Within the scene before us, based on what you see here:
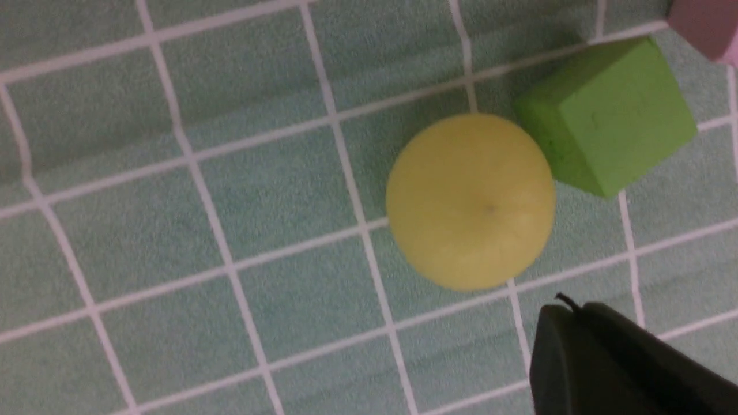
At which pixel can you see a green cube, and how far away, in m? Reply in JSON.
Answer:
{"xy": [605, 115], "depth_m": 0.151}

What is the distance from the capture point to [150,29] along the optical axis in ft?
0.533

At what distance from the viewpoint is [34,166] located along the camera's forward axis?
0.165 m

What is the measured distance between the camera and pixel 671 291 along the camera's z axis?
205 mm

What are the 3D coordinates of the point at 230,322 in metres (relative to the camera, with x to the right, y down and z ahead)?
(-0.050, 0.039, 0.185)

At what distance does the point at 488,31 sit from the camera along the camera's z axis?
0.577 feet

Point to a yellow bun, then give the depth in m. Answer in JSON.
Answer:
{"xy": [470, 201], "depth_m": 0.149}

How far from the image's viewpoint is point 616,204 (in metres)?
0.195

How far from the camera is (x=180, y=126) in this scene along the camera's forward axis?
16.9cm

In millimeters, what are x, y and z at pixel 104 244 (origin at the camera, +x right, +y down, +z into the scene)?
(-88, 10, 174)

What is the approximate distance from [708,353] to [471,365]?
10.0cm

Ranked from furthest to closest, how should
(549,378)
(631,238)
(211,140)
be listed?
(631,238), (211,140), (549,378)

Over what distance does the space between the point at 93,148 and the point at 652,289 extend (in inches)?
8.17

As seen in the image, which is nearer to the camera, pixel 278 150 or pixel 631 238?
pixel 278 150

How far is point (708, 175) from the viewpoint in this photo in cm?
19.7

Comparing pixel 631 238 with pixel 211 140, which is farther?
pixel 631 238

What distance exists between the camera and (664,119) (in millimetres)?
154

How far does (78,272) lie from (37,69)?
66mm

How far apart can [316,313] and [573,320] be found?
10.3cm
